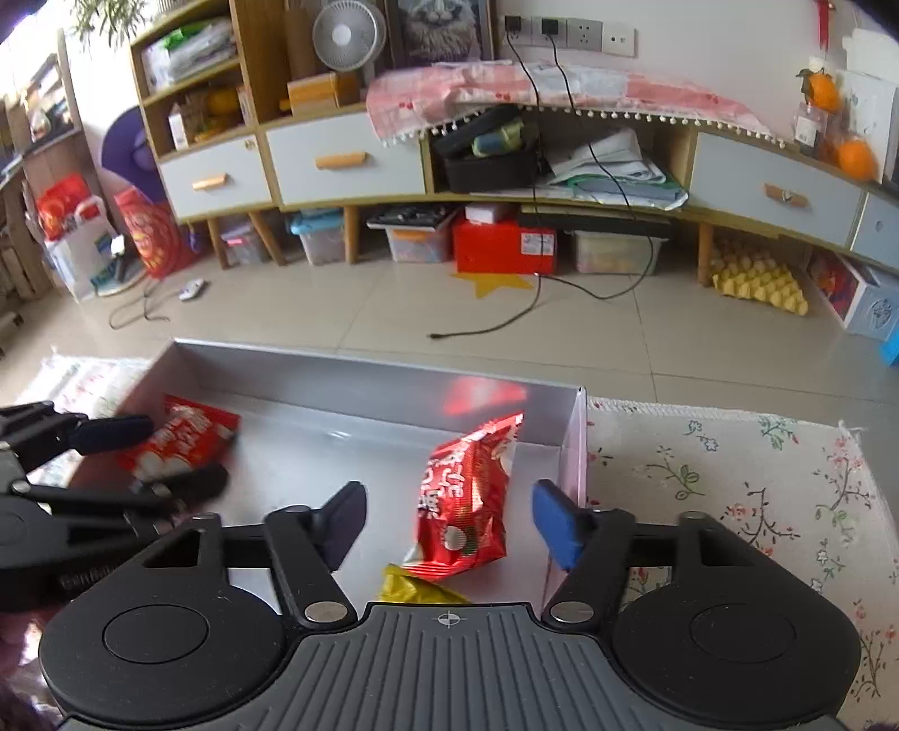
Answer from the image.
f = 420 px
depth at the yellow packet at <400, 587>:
14.8 cm
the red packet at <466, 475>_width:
3.5 cm
